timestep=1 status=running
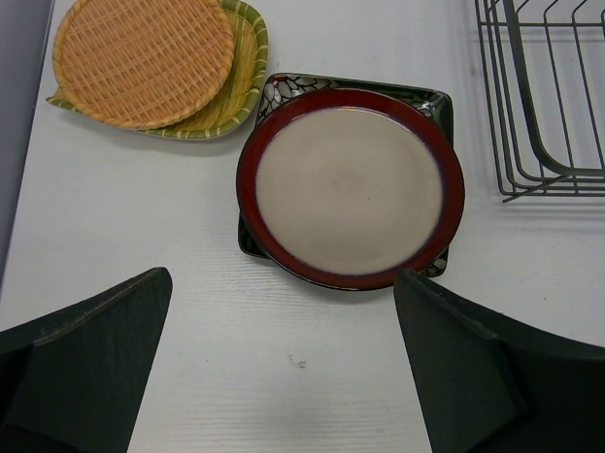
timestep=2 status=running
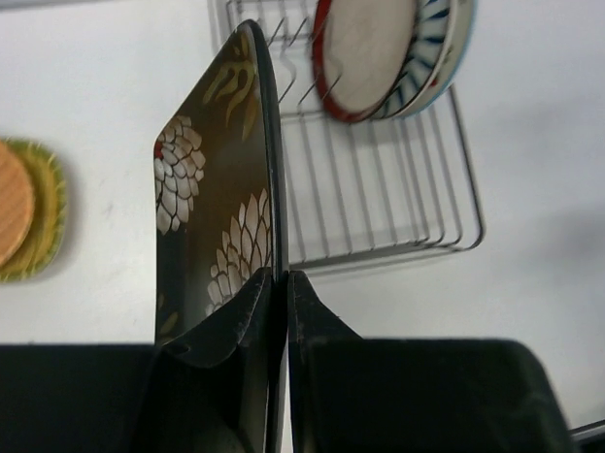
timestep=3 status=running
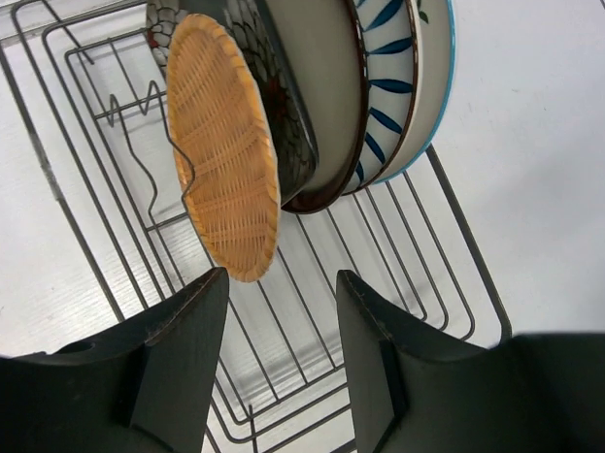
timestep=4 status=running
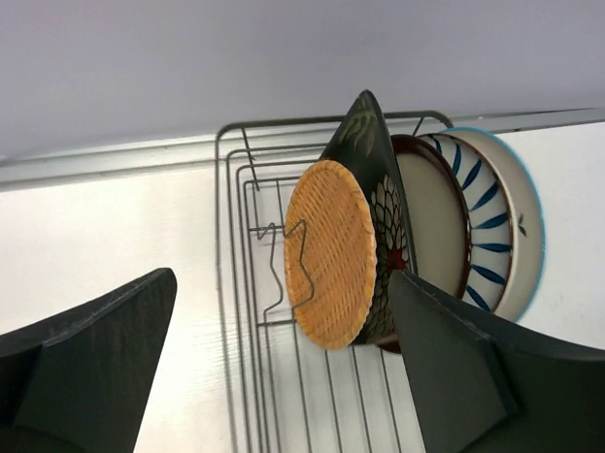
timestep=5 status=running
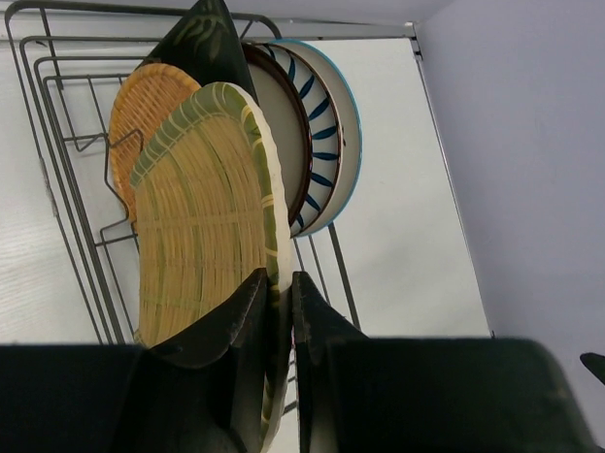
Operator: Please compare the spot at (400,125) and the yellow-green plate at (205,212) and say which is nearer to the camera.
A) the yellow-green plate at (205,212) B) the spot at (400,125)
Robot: A)
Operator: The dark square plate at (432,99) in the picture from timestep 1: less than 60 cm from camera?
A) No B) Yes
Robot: B)
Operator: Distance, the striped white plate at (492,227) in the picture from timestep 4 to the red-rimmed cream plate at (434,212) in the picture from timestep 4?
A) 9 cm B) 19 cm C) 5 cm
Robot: C)
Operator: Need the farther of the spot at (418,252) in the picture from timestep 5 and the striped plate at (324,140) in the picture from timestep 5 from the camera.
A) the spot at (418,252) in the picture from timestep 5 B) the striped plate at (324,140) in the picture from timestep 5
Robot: A)
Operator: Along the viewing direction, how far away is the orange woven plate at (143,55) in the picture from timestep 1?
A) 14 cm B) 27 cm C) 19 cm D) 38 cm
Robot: D)
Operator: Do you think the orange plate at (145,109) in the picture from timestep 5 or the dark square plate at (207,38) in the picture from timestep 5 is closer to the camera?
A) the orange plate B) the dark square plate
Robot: B)
